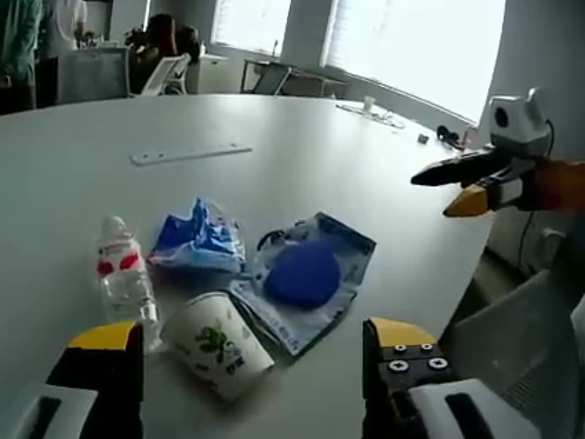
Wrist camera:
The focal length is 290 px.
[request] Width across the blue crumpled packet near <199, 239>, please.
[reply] To grasp the blue crumpled packet near <199, 239>, the gripper must open about 107 mm.
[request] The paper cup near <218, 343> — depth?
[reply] The paper cup near <218, 343> lies at roughly 205 mm from the camera.
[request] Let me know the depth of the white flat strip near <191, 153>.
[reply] Along the camera's viewing axis, the white flat strip near <191, 153> is 639 mm out.
